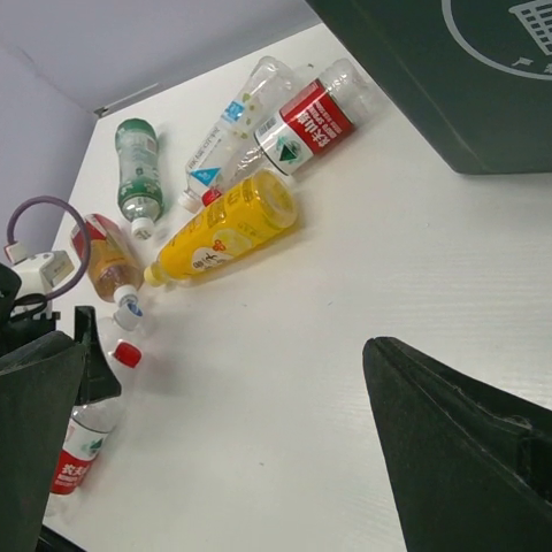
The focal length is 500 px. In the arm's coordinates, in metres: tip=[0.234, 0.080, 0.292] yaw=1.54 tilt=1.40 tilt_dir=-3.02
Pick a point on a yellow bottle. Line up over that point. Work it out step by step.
Yellow bottle: pixel (242, 221)
Going straight down, the gripper lands at: (495, 446)
Offset right in the image ≈ -0.182 m
Offset up in the image ≈ 0.234 m
Image right, in the arm's axes = (cos(yaw), sin(yaw)) = (cos(1.54), sin(1.54)) = (0.031, 1.000)
Image up, in the arm's axes = (-sin(yaw), cos(yaw)) = (-1.000, 0.031)
Move = offset right · image right + offset up · image up = -0.182 · (0.031, 1.000) + 0.234 · (-1.000, 0.031) = (-0.240, -0.175) m
Target = tip + move = (0.234, 0.080) + (-0.240, -0.175) = (-0.006, -0.095) m
Distance to move = √((-0.240)² + (-0.175)²) = 0.297 m
Lined up to begin with (within 0.02 m)? 0.297 ≥ 0.02, so no
